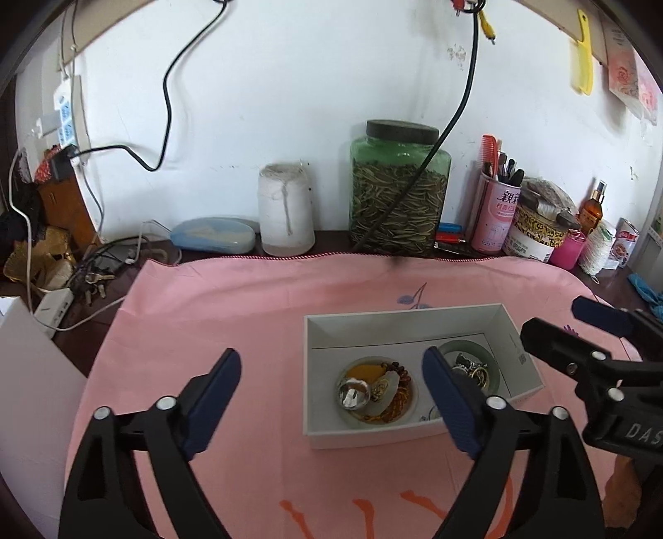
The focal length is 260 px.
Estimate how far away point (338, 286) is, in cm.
26.8
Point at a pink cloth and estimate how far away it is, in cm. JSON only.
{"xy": [268, 485], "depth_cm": 13.5}
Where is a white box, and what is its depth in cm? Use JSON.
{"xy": [399, 336], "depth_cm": 22.0}
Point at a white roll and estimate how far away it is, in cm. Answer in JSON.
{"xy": [284, 186], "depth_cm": 27.4}
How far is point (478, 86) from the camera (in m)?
0.228
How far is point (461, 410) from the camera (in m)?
0.070
